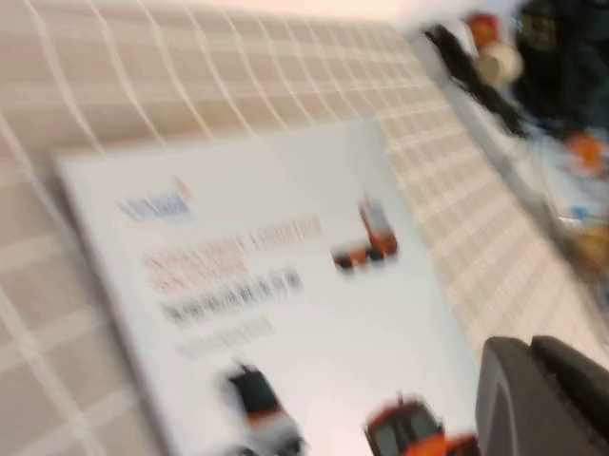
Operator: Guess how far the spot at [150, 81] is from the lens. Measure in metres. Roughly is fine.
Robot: In this image, the depth of the spot at [150, 81] is roughly 0.47 metres.
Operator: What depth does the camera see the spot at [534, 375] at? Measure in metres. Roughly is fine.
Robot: The estimated depth of the spot at [534, 375] from the camera is 0.09 metres.
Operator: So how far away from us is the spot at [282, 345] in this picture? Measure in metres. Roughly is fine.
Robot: From where the picture was taken, the spot at [282, 345] is about 0.41 metres away.
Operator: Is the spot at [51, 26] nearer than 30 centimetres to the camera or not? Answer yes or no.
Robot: no
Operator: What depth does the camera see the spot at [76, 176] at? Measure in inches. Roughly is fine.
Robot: The camera is separated from the spot at [76, 176] by 15 inches.
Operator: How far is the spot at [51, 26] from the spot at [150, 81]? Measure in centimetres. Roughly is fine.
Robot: The spot at [150, 81] lies at a distance from the spot at [51, 26] of about 8 centimetres.
